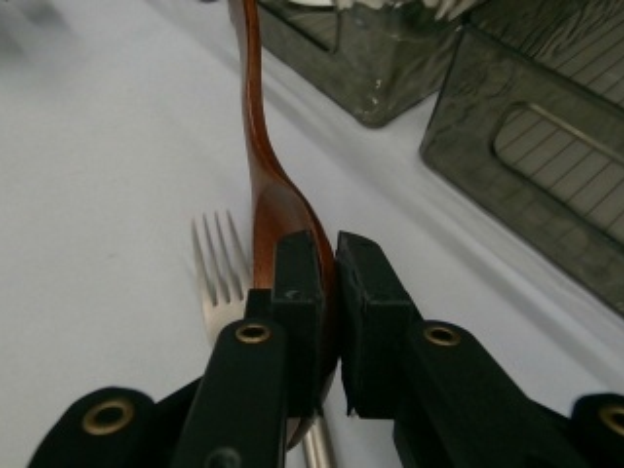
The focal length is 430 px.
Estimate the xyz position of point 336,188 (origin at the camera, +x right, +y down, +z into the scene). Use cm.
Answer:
(1.2, -2.4, 22.0)

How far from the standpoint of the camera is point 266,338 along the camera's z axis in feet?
0.224

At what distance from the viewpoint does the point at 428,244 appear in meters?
0.203

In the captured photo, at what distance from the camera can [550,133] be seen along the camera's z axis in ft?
0.792

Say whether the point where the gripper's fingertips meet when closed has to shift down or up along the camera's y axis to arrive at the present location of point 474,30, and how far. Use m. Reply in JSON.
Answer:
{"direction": "up", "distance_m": 0.084}

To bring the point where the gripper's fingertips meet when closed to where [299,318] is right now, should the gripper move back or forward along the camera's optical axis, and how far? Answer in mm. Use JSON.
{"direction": "back", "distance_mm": 38}

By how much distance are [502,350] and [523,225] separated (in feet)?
0.193

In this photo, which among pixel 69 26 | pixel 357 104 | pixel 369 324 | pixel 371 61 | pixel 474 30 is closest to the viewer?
pixel 369 324

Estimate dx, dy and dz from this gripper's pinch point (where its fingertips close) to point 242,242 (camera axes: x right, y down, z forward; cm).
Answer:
(-3.4, -0.2, 8.9)

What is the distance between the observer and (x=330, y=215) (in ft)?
0.694

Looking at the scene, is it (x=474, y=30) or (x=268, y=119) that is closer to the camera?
(x=474, y=30)

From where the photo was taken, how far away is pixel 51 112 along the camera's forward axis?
249 millimetres

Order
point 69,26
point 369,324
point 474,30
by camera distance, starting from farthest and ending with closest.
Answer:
point 69,26
point 474,30
point 369,324

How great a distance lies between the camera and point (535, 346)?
17.8cm

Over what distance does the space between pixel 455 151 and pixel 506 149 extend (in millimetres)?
47

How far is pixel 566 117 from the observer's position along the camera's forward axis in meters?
0.157

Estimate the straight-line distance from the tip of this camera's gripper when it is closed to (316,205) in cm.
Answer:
10.4

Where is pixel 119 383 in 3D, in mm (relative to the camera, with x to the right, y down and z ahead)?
(-78, 60, 166)

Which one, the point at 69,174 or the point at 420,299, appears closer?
the point at 420,299

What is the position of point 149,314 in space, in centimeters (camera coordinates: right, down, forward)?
(-7.2, 3.6, 18.1)

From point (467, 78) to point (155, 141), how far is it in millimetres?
164

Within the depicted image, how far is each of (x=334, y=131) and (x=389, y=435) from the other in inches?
6.19

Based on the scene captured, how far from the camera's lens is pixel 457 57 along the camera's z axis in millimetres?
177

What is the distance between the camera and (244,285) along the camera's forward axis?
188 mm

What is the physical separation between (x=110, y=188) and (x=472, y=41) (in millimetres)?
184

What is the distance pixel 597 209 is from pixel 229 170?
0.184m

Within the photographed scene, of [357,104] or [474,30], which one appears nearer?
[474,30]
